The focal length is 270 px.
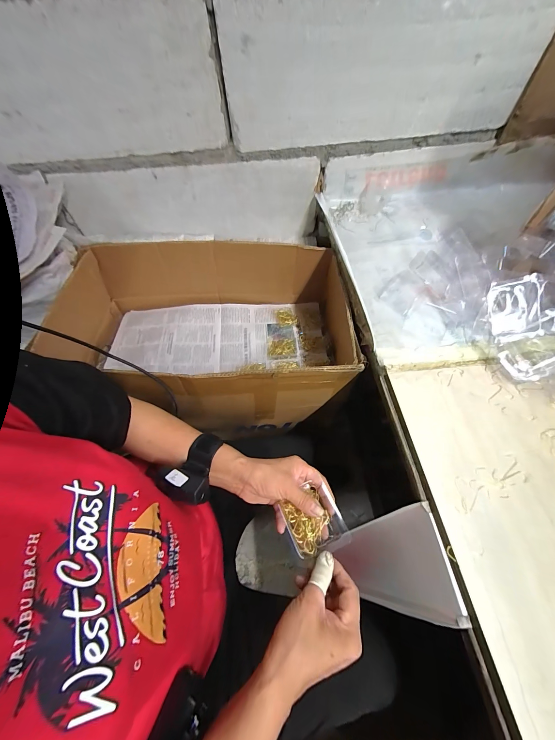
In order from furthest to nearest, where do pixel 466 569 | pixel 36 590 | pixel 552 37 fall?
pixel 552 37, pixel 466 569, pixel 36 590

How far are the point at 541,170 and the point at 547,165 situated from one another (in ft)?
0.036

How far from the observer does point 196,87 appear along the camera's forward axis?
0.500 metres

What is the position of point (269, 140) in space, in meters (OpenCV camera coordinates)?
(-0.017, -0.489, 0.581)

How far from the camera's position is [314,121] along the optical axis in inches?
21.81

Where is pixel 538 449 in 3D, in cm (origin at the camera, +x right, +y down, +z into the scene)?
(35.3, 10.7, 36.8)

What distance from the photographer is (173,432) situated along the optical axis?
383mm

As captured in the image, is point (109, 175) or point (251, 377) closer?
point (251, 377)

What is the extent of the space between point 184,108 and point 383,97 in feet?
1.266

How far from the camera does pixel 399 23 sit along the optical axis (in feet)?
1.487

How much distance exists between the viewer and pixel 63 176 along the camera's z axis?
595 millimetres

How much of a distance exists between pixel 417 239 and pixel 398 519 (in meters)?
0.557

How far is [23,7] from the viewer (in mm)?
413

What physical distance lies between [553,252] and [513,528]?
1.506 feet

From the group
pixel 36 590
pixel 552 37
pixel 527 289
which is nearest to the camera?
pixel 36 590

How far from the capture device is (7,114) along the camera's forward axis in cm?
51.1

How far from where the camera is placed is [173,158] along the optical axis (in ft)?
1.928

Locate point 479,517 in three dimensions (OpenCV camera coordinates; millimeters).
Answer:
(240, 176, 324)

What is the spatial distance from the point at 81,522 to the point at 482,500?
429mm

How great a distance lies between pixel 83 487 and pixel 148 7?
69.4 cm

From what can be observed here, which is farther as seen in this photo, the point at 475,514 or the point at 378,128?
the point at 378,128

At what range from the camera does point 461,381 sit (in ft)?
1.392

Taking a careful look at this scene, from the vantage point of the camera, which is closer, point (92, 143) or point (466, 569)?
point (466, 569)
